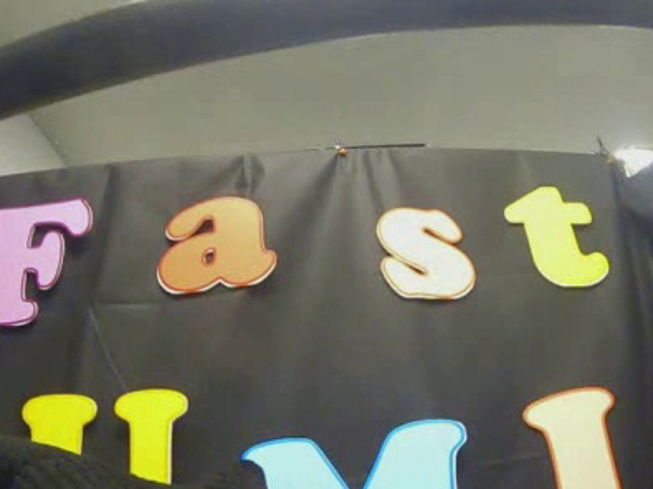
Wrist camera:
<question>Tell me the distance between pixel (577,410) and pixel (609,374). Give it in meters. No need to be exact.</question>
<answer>approx. 0.10 meters</answer>
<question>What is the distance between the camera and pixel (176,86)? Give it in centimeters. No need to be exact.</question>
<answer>approx. 253 centimeters</answer>
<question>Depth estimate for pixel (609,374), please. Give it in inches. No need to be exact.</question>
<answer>approx. 30 inches</answer>
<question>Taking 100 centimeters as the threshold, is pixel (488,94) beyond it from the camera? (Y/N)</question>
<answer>Y</answer>
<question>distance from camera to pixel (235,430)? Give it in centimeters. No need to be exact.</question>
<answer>approx. 74 centimeters</answer>
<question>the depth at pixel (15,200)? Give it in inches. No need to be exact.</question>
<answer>approx. 42 inches</answer>
